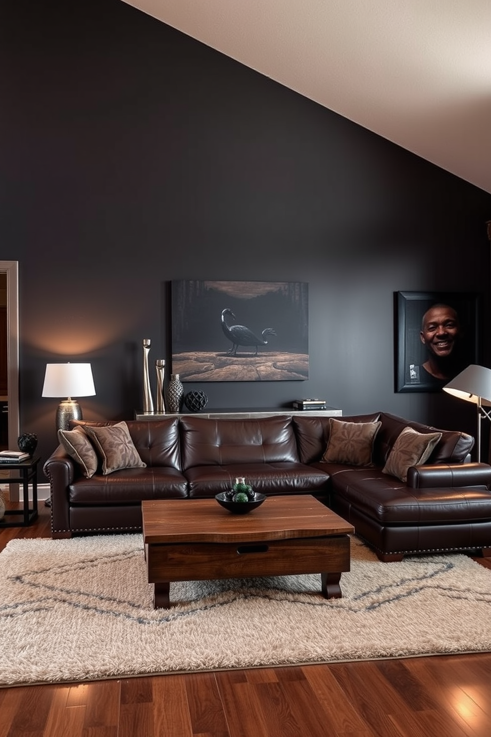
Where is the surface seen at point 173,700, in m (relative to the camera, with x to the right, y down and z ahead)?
(-0.28, 1.31, 2.64)

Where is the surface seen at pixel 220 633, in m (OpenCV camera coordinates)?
(-0.12, 1.27, 3.20)

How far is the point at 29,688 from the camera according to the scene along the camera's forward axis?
8.97ft

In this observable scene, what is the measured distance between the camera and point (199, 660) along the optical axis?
2.92 metres

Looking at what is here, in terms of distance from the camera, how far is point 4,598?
3682 mm

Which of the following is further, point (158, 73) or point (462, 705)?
point (158, 73)

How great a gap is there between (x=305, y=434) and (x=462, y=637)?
2.92 m

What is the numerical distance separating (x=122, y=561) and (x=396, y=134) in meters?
4.98

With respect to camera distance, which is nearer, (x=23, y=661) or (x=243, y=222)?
(x=23, y=661)

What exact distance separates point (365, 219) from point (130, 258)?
2464mm

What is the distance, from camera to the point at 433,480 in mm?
4547

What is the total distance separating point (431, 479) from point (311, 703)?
224 centimetres

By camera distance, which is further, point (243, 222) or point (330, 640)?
point (243, 222)

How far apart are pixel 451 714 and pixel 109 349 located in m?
4.68

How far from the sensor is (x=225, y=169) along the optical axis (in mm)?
6707

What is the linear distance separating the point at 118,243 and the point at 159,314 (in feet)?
2.56

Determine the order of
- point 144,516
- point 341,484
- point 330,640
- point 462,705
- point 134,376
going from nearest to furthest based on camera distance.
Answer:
point 462,705, point 330,640, point 144,516, point 341,484, point 134,376

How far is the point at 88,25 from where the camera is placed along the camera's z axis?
6.42 metres

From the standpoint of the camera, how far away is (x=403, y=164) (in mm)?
7020

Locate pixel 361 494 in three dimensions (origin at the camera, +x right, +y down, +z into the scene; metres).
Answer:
(0.80, 0.87, 4.65)

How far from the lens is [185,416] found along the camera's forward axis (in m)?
6.00

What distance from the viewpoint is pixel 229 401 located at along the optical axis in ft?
21.9

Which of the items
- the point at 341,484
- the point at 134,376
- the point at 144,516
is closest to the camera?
the point at 144,516
